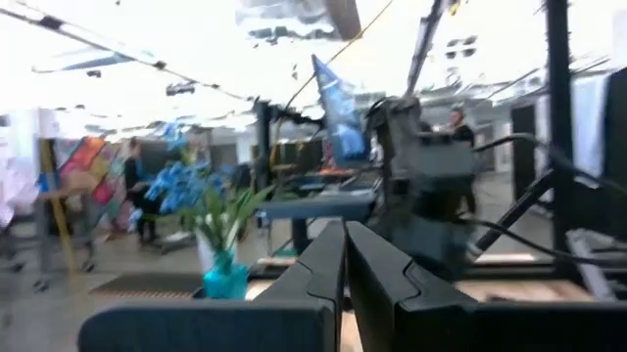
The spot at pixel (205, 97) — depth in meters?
4.89 m.
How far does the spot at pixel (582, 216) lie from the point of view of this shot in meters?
0.67 m.
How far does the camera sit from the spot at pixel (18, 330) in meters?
2.45 m.
